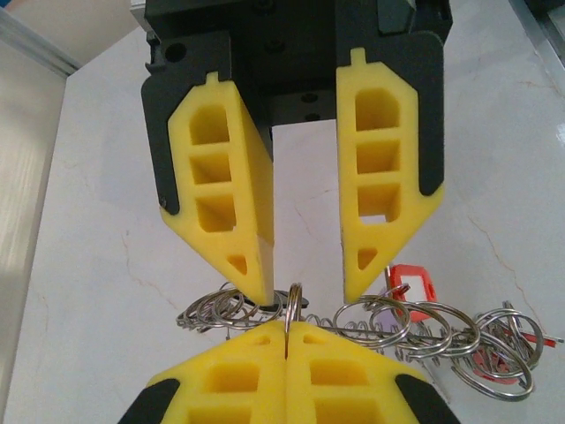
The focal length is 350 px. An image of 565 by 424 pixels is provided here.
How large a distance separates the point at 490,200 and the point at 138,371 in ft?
1.256

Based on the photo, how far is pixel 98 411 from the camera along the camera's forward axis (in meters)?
0.388

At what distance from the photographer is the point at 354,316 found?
28.1cm

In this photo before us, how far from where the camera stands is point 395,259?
27.7cm

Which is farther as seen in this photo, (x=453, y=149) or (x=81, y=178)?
(x=81, y=178)

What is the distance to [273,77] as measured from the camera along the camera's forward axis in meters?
0.121

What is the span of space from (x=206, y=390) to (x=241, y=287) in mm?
37

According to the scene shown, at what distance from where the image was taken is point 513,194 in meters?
0.252

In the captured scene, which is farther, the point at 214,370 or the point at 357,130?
the point at 357,130

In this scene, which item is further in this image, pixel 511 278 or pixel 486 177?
pixel 486 177

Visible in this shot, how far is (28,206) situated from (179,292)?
1.377 ft

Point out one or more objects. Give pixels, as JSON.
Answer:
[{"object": "red tag", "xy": [412, 287]}, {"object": "small split ring", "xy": [293, 304]}]

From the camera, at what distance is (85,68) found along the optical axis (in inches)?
26.93

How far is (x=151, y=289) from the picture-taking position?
40.5 centimetres

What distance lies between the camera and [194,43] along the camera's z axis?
0.096m

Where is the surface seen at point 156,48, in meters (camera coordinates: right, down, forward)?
(-0.042, -0.054, 0.115)

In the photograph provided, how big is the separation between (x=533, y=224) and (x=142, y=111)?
51.5 cm

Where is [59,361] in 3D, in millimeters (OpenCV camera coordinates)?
(-292, 196, 448)
